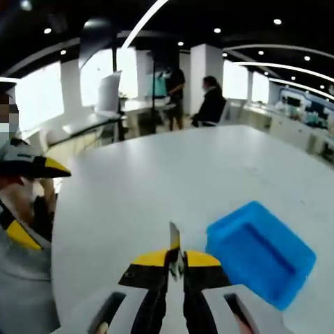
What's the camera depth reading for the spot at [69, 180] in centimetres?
41.7cm
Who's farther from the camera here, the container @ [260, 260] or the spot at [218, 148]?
The spot at [218, 148]
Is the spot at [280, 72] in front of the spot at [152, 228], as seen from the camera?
No
